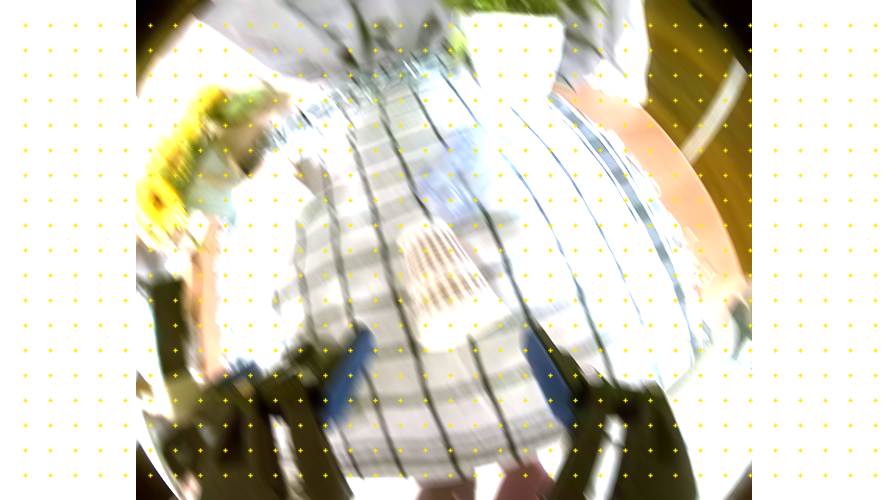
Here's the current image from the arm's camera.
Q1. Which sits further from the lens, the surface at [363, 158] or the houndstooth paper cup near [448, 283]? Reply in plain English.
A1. The surface at [363, 158] is the more distant one.

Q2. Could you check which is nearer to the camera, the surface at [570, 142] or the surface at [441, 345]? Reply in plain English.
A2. Going with the surface at [441, 345].

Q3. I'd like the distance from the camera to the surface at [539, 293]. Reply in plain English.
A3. 215mm from the camera.

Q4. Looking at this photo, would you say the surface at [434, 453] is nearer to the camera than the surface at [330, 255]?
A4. Yes.

